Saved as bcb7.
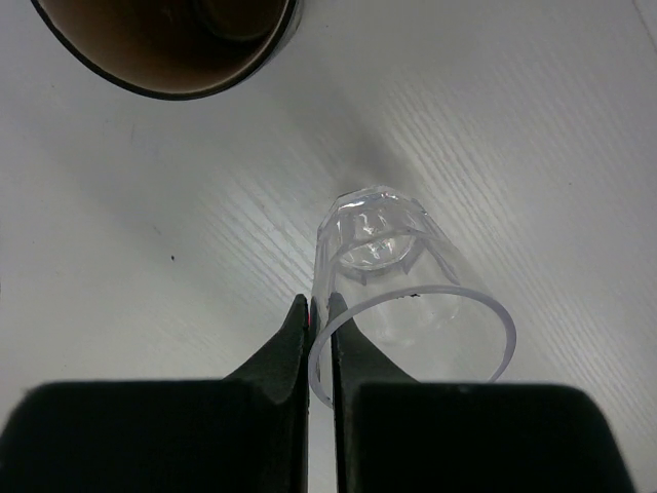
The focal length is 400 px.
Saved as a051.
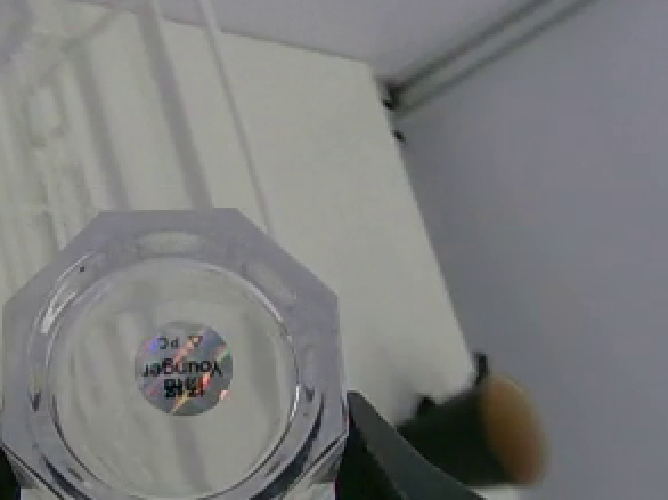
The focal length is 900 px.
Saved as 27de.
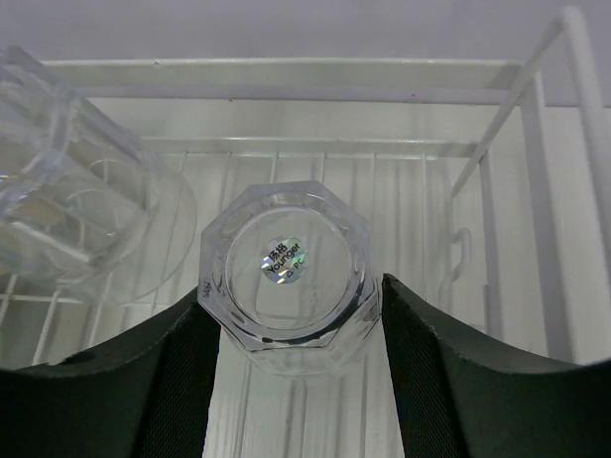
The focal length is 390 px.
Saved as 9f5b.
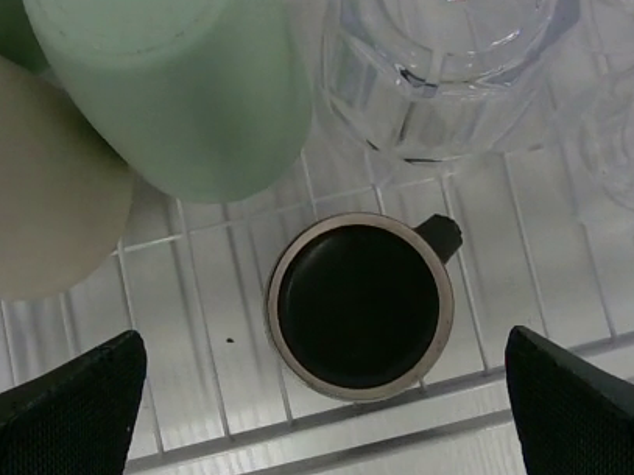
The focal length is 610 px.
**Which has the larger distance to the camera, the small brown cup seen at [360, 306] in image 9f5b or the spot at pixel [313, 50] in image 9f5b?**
spot at pixel [313, 50] in image 9f5b

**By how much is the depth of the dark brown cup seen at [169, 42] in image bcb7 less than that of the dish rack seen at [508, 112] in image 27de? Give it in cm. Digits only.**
2.8

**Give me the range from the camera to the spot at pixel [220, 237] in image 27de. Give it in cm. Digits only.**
11.7

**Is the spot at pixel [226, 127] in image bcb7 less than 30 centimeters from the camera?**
yes

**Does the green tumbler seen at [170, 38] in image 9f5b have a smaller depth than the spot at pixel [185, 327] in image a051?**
no

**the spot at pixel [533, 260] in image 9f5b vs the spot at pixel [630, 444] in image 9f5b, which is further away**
spot at pixel [533, 260] in image 9f5b

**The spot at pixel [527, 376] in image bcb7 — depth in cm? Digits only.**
23.5

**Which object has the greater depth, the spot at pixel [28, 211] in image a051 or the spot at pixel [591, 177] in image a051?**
spot at pixel [591, 177] in image a051

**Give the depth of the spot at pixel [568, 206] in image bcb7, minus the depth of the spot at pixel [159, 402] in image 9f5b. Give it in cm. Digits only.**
-9.5

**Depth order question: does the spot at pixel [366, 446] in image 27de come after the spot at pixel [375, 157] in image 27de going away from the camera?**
no

